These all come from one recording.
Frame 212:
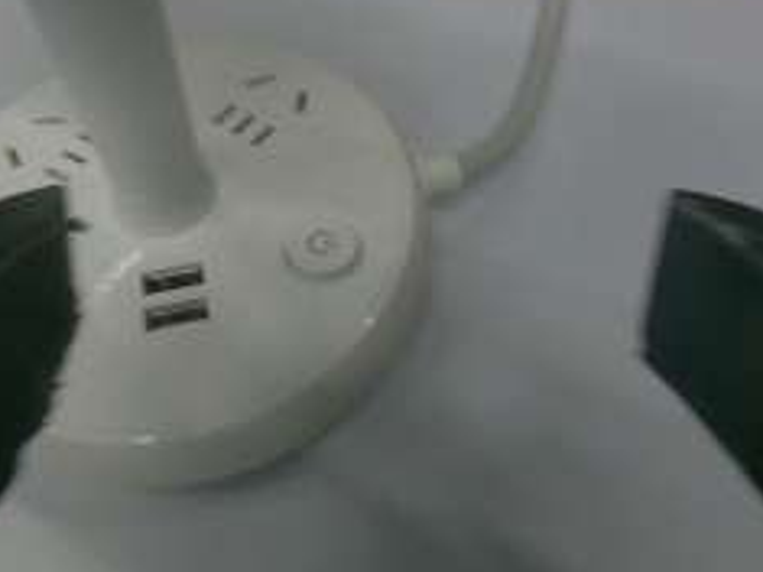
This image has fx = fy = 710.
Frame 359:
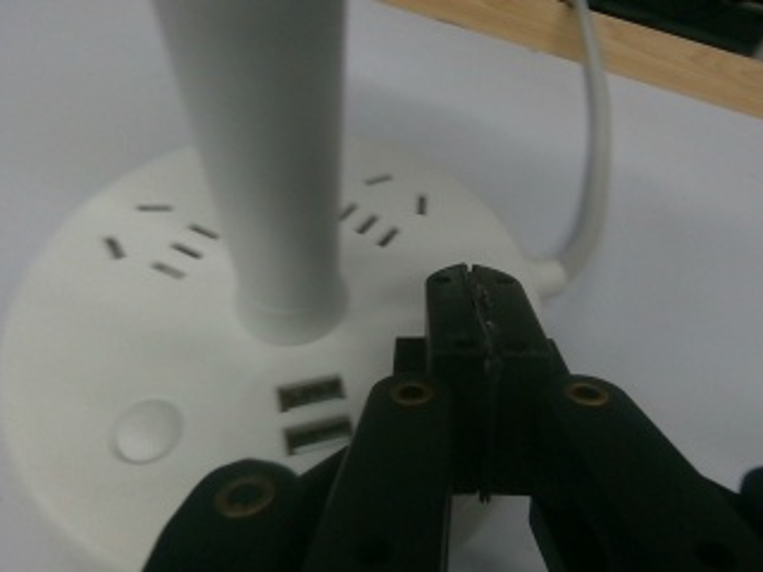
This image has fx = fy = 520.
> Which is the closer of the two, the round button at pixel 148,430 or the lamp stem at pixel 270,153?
lamp stem
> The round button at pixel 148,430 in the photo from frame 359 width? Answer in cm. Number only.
1
